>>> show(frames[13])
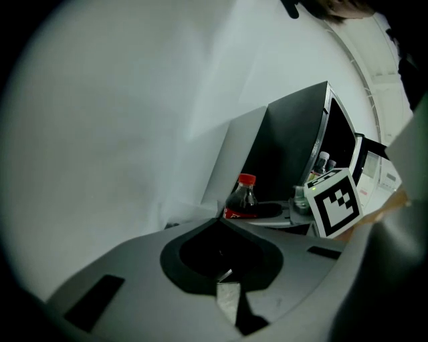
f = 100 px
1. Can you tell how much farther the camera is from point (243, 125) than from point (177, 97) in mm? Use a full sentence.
Compared with point (177, 97), point (243, 125) is farther from the lens by 160 mm.
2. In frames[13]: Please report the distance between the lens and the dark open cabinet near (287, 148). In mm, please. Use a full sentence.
Seen from the camera, the dark open cabinet near (287, 148) lies at a depth of 290 mm.
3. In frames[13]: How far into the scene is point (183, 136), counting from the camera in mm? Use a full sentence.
The estimated depth of point (183, 136) from the camera is 409 mm.
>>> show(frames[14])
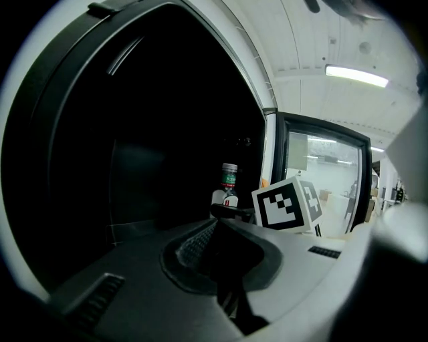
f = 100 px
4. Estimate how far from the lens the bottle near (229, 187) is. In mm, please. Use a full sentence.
The camera is separated from the bottle near (229, 187) by 251 mm.
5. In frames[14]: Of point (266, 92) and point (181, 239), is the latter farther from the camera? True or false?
False
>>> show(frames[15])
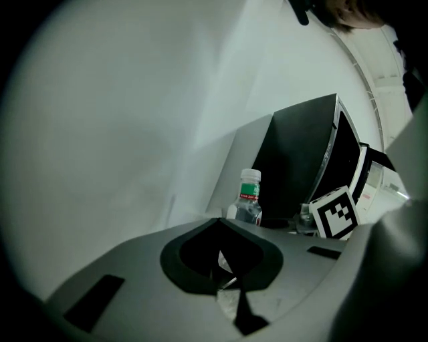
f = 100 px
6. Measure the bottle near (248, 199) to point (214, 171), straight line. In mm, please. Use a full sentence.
The real-world distance between the bottle near (248, 199) and point (214, 171) is approximately 315 mm.
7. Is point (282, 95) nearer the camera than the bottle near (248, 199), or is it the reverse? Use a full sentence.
Of point (282, 95) and the bottle near (248, 199), the shallower in depth is the bottle near (248, 199).
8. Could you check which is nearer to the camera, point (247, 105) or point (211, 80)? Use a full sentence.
Depth-wise, of point (247, 105) and point (211, 80), the nearer is point (211, 80).
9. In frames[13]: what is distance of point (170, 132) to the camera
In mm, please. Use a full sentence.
The picture puts point (170, 132) at a depth of 378 mm.
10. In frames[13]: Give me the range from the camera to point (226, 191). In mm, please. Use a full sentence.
The range from the camera to point (226, 191) is 617 mm.
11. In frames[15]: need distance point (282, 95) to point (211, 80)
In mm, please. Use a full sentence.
The straight-line distance between point (282, 95) and point (211, 80) is 417 mm.
